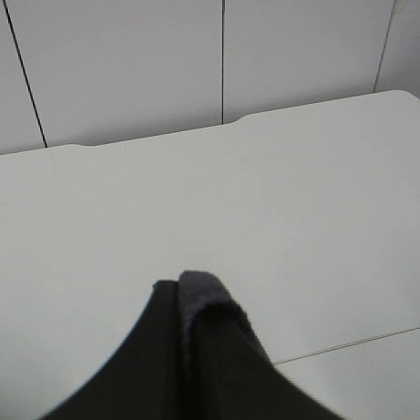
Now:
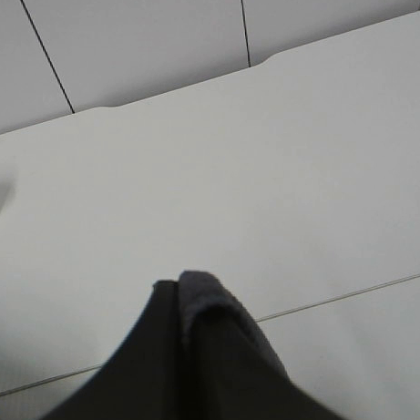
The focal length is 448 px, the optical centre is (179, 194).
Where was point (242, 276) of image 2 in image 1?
hidden
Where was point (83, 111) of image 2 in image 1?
[57, 146]
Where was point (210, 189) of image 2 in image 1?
[186, 237]
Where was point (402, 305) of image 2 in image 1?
[369, 363]
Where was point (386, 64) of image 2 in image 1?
[347, 137]
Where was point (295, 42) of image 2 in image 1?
[265, 106]
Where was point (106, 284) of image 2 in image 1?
[79, 326]
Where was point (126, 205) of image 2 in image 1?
[101, 245]
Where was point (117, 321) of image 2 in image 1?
[91, 365]
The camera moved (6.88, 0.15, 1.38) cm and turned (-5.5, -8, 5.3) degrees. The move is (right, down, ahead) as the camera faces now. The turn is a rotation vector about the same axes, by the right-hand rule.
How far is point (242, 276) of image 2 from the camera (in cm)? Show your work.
In image 1: hidden, so can't triangulate
Estimated depth ≈ 58.8 cm
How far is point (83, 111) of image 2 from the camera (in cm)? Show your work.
In image 1: (57, 146)
Lens distortion: small
Without the rotation = (57, 146) rotated by (5.5, 8, -5.3) degrees = (115, 112)
Shift in x = 115 − 83 = 32 px
Pixels from centre = 115 − 179 = -64 px
Depth = (focal length × move right − pixels from centre × move ahead) ÷ shift = (448 × 6.88 − (-64) × 1.38) ÷ 32 = (3082.24 − (-88.32)) ÷ 32 = 3170.56 ÷ 32 = 99.1 cm
